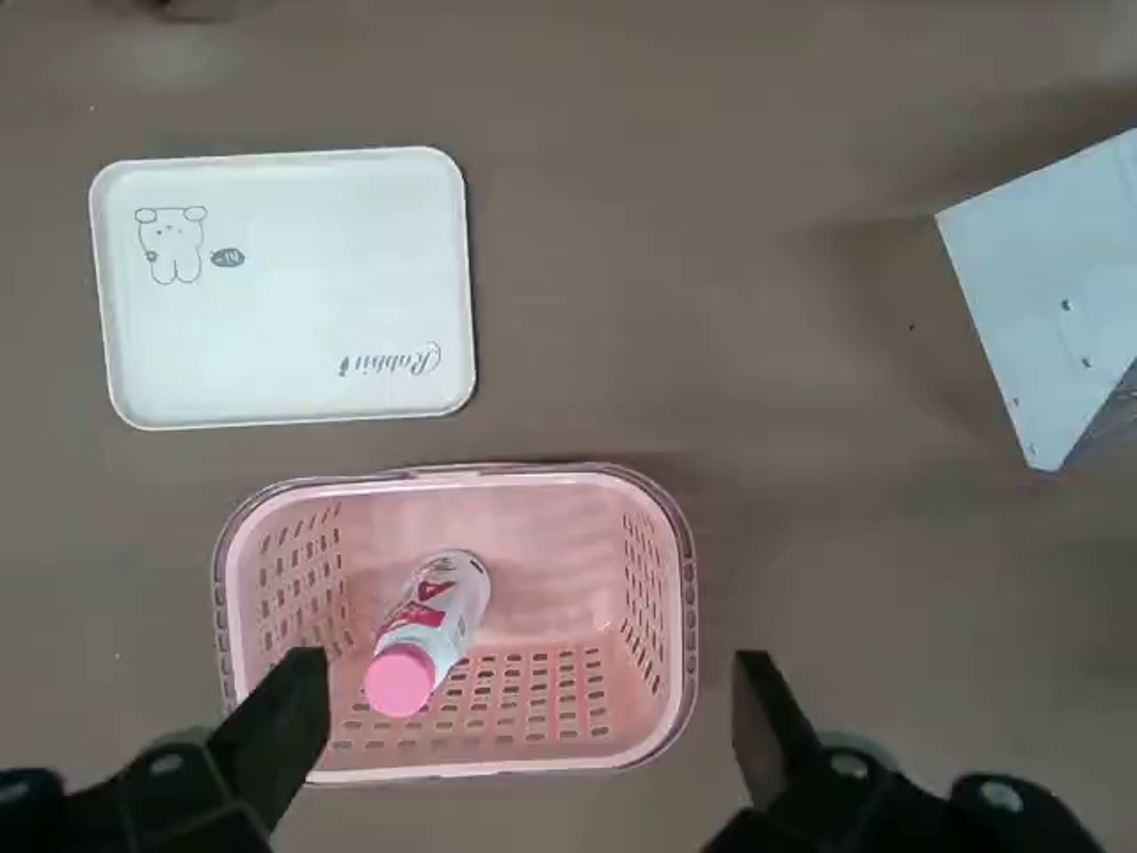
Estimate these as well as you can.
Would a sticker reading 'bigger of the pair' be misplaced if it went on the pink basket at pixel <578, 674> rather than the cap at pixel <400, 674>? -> no
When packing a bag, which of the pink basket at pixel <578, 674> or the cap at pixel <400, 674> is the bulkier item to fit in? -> the pink basket
